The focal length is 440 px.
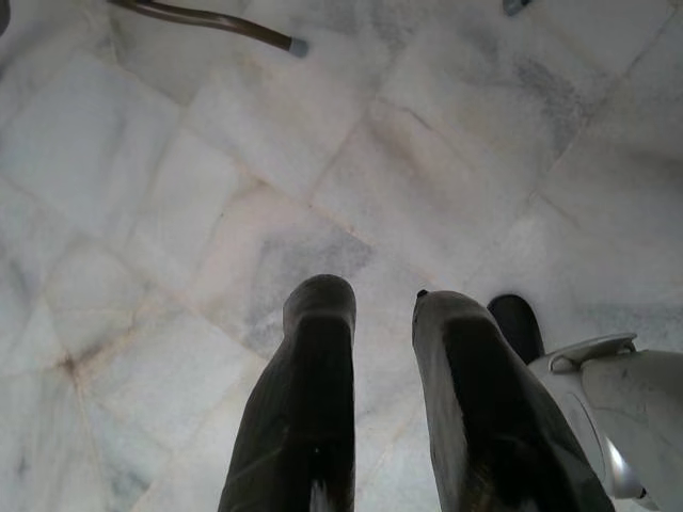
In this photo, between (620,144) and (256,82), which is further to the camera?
(256,82)

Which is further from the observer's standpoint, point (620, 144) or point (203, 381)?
point (203, 381)

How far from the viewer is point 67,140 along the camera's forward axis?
0.838 meters

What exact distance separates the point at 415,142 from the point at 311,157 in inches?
6.57

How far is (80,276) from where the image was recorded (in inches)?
31.52

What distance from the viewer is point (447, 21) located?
0.657 m

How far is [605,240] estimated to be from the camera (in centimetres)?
60.3

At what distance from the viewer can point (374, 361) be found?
0.670 meters

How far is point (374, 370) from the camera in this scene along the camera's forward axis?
67.0 cm

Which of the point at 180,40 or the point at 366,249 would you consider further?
the point at 180,40

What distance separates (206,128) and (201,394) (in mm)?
455

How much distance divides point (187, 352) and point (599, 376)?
64.5 centimetres

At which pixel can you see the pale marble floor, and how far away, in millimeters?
[213,213], 734 millimeters

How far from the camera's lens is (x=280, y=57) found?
2.343 feet

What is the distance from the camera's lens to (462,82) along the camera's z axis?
0.649m

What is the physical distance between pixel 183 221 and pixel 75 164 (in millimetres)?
274

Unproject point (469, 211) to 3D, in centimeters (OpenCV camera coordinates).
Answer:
(18.7, -6.3, 64.2)

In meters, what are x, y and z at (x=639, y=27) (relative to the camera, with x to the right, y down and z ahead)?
(0.417, -0.319, 0.604)
